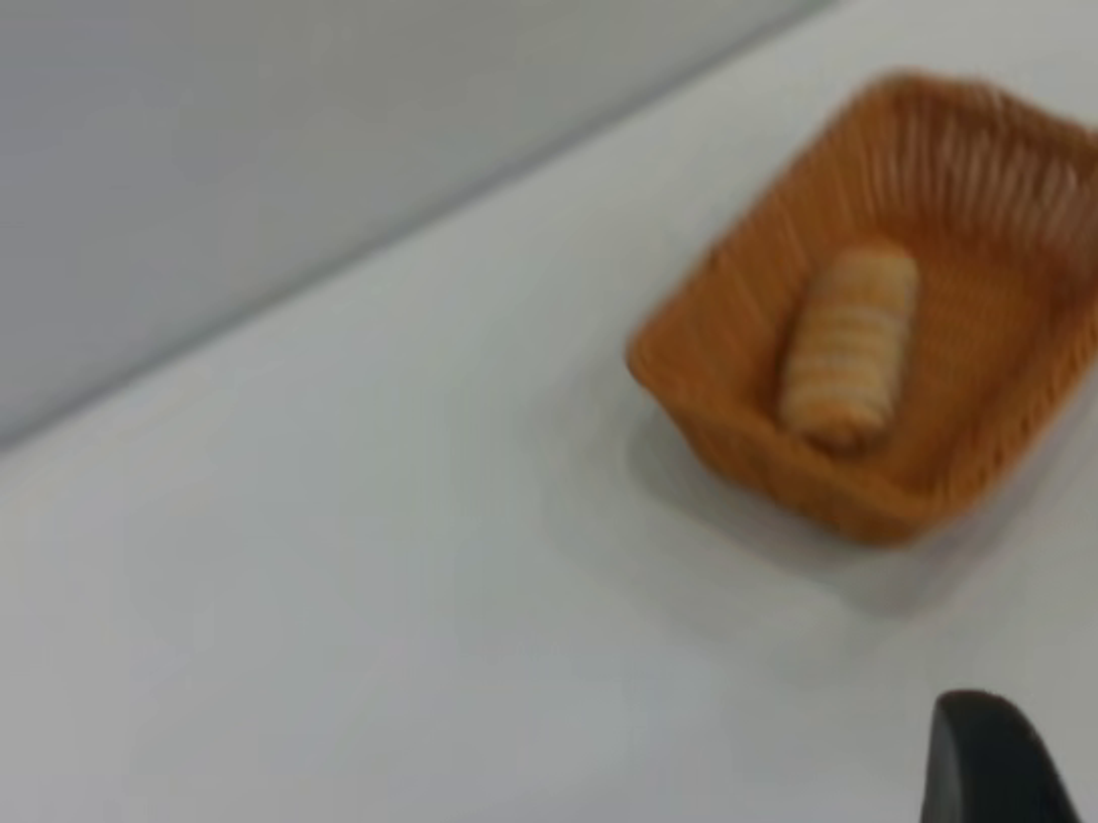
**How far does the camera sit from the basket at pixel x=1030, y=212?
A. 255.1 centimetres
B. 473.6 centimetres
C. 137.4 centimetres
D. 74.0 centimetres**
D.

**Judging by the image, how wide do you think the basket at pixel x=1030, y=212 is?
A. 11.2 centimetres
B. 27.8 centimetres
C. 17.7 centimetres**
B.

